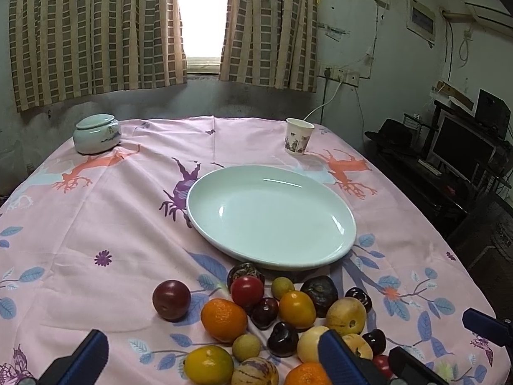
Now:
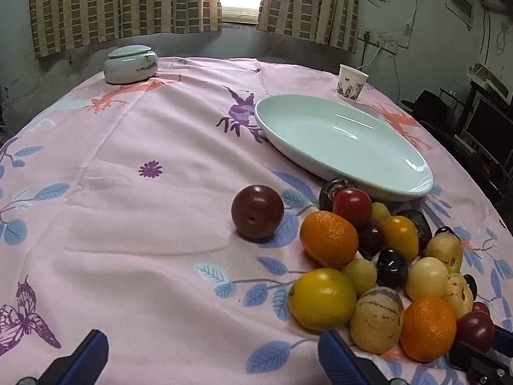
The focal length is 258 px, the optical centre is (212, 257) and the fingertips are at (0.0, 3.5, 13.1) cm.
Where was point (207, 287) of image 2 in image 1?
[134, 356]
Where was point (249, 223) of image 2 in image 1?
[163, 310]
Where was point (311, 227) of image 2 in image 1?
[204, 314]
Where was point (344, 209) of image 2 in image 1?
[236, 295]
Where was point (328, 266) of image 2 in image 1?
[220, 340]
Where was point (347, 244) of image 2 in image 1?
[230, 326]
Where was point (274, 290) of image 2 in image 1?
[181, 358]
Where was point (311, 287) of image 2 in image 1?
[196, 360]
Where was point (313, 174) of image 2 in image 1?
[229, 256]
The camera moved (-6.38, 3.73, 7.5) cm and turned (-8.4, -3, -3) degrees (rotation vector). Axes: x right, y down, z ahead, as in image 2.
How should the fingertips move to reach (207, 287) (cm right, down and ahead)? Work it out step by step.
Same point in image 1: (134, 356)
Lens distortion: too large to triangulate
Depth ≈ 16.6 cm
Right of the camera = (x - centre x) * depth / focal length = (207 - 212) * 16.6 / 258 = -0.3 cm
Down from the camera = (y - centre y) * depth / focal length = (287 - 257) * 16.6 / 258 = 1.9 cm
Offset = (right, down, depth) - fingertips = (-0.3, 1.9, 16.6) - (0.0, 3.5, 13.1) = (-0.3, -1.6, 3.5) cm
Between the fingers? no
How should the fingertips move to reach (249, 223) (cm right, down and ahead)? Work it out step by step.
Same point in image 1: (163, 310)
Lens distortion: small
With the camera's turn undone = (163, 310) rotated by (8.4, 3, 3) degrees = (176, 269)
Shift in x = 176 - 249 = -73 px
Pixels from centre = 176 - 212 = -36 px
Depth = (focal length * move right - pixels from centre * move ahead) / shift = (258 * (-6.38) - (-36) * 7.5) / (-73) = (-1646.04 - (-270)) / (-73) = -1376.04 / (-73) = 18.8 cm
Right of the camera = (x - centre x) * depth / focal length = (249 - 212) * 18.8 / 258 = 2.7 cm
Down from the camera = (y - centre y) * depth / focal length = (223 - 257) * 18.8 / 258 = -2.5 cm
Offset = (right, down, depth) - fingertips = (2.7, -2.5, 18.8) - (0.0, 3.5, 13.1) = (2.7, -6.0, 5.7) cm
Between the fingers? no
